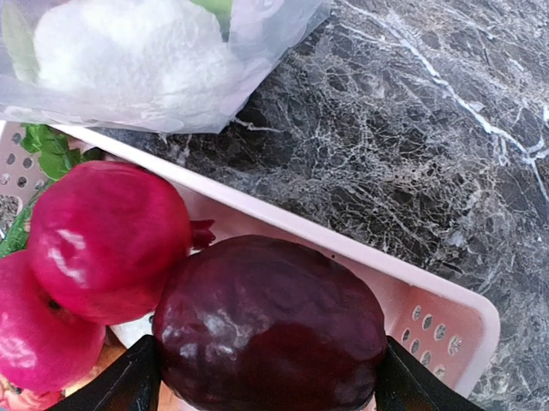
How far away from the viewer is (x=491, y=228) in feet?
0.522

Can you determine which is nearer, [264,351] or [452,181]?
[264,351]

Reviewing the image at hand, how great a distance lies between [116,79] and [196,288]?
96 millimetres

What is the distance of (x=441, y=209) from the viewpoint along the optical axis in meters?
0.166

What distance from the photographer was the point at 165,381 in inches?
3.33

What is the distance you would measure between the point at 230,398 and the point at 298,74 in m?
0.189

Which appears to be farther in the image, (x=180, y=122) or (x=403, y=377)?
(x=180, y=122)

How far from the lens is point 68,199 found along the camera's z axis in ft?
0.298

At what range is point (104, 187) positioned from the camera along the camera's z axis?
0.320 feet

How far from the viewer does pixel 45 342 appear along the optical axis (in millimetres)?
96

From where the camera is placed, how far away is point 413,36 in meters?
0.174

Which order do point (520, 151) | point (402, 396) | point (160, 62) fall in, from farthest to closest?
1. point (520, 151)
2. point (160, 62)
3. point (402, 396)

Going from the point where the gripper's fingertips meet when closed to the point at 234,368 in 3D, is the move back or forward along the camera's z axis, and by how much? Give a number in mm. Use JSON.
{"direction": "back", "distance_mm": 19}

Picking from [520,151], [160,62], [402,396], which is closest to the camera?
[402,396]

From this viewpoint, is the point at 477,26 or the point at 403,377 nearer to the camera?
the point at 403,377

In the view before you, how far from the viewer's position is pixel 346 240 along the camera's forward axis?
9.7cm

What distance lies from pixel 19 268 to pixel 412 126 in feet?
0.789

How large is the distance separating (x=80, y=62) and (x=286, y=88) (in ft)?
0.427

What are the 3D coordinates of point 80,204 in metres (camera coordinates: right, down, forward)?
(-0.067, -0.001, 0.091)

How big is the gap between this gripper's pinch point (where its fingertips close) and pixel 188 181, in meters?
0.069

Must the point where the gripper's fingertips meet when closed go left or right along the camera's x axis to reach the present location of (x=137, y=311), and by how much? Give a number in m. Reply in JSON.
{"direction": "left", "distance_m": 0.053}

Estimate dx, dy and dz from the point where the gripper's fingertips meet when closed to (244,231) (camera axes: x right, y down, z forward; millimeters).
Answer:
(-14, -36, 86)

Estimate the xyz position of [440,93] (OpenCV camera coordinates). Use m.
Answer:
(0.121, -0.078, 0.169)

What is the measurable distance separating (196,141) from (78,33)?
110 millimetres

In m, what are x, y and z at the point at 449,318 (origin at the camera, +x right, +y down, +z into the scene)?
(0.084, 0.051, 0.110)

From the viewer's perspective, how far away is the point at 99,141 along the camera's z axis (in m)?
0.113

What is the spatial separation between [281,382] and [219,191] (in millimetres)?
67
